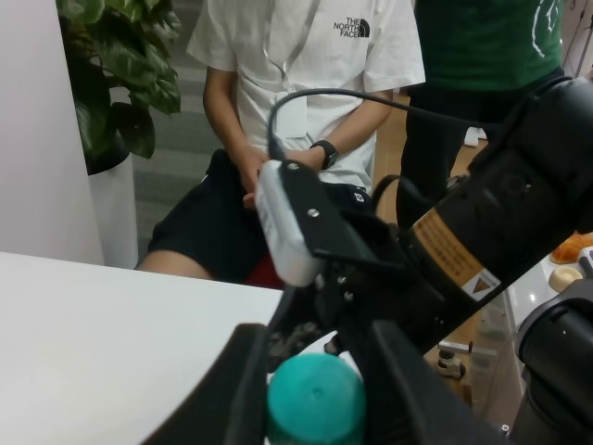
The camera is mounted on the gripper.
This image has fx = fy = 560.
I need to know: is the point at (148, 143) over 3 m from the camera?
no
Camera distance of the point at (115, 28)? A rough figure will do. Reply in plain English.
Close to 0.95 m.
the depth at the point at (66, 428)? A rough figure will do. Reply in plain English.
Somewhere near 0.47 m.
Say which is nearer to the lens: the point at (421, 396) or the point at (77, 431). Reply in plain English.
The point at (421, 396).
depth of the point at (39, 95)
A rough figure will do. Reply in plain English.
That's 0.76 m.
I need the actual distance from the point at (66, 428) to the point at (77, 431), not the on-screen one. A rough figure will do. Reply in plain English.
Around 0.01 m.
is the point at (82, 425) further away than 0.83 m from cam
no
